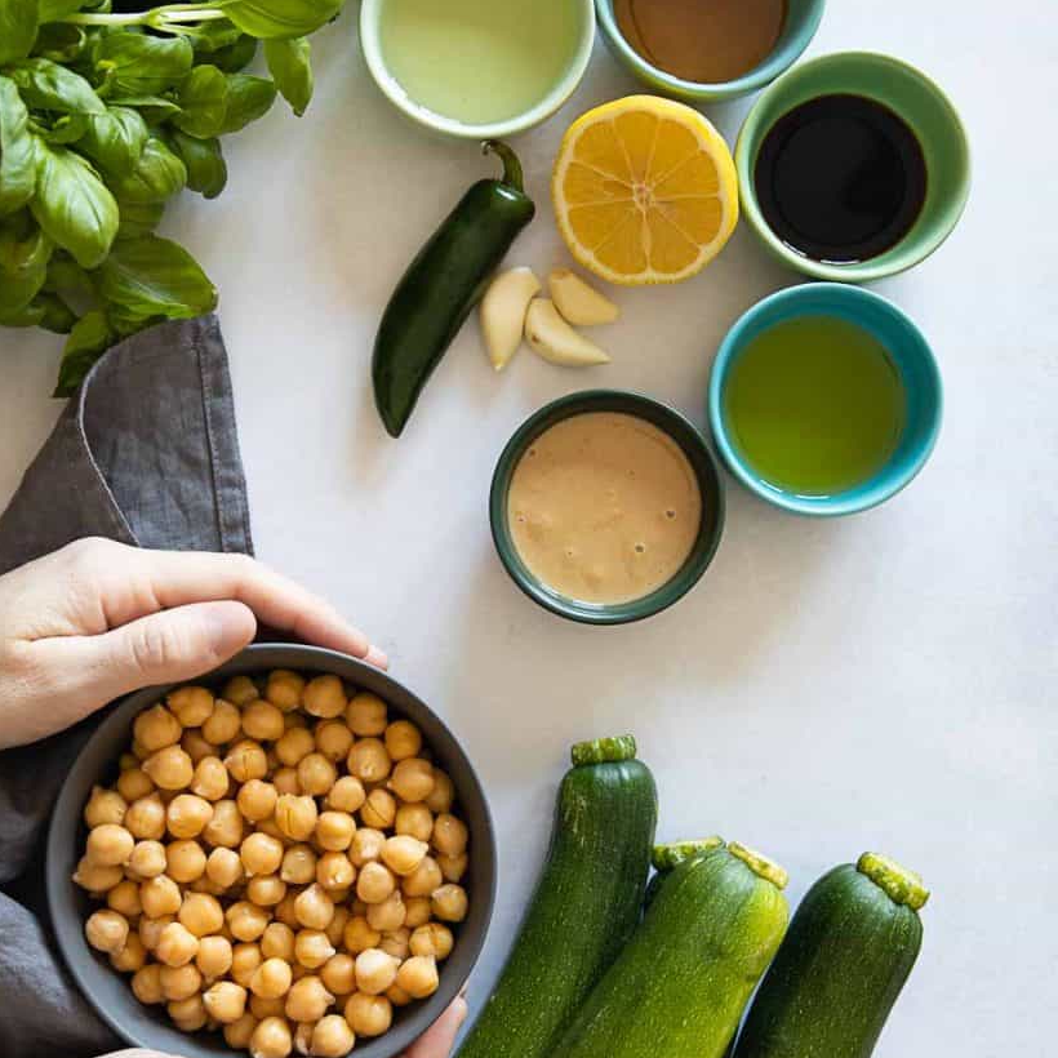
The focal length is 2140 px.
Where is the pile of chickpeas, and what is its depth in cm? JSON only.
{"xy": [275, 865], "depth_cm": 67.2}
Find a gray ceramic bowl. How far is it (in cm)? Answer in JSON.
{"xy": [105, 770], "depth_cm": 67.3}
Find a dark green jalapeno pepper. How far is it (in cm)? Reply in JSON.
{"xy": [443, 287], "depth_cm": 70.9}
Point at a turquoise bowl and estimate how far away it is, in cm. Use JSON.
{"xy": [899, 354], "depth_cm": 70.2}
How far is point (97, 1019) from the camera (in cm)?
65.8
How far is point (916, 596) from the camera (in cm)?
73.2
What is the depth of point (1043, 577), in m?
0.734
